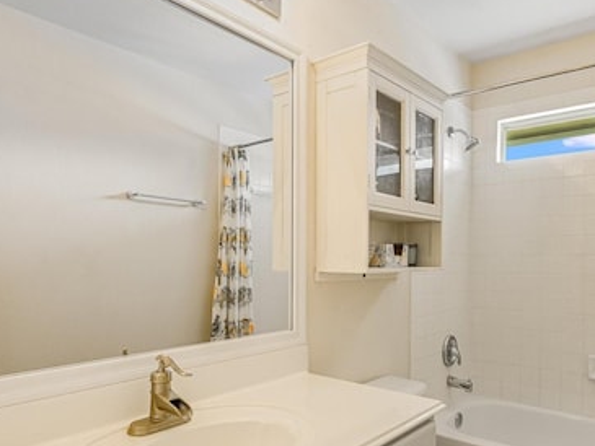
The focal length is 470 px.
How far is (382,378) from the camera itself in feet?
6.63

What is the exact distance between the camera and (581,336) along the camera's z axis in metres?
2.47

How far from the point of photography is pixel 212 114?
1.48 m

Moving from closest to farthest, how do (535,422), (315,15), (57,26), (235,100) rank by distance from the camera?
(57,26) → (235,100) → (315,15) → (535,422)

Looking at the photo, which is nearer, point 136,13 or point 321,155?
point 136,13

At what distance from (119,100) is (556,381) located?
2591mm

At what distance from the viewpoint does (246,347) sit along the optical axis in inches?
58.5

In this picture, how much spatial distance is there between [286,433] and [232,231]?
63 cm

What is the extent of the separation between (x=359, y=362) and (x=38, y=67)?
4.88 feet

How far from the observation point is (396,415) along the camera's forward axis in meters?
1.17

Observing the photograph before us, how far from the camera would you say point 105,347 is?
1173 millimetres

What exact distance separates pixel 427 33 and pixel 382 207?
1.40m

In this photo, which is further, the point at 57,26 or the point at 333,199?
the point at 333,199

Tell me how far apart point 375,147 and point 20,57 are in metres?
1.07

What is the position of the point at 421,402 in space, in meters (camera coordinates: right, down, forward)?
(0.35, 0.51, 1.26)

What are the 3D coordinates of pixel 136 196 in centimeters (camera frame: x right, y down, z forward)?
(-42, -6, 128)

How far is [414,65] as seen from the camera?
2.47m

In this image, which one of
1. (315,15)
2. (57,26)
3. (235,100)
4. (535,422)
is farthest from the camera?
(535,422)

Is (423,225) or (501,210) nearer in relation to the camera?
(423,225)

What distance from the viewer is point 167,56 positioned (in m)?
1.38

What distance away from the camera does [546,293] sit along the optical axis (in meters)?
2.61

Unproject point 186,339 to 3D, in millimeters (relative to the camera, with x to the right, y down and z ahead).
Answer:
(-310, 335, 1341)

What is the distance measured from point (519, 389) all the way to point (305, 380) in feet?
5.76
